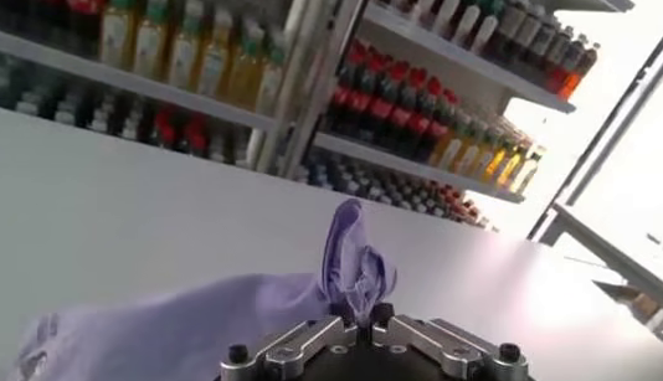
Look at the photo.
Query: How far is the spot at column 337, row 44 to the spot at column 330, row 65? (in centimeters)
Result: My estimate is 4.8 cm.
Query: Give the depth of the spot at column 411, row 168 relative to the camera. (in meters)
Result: I'd estimate 1.285 m.
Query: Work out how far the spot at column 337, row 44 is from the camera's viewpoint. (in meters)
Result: It's roughly 0.956 m from the lens.
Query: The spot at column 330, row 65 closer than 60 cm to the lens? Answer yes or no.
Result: No
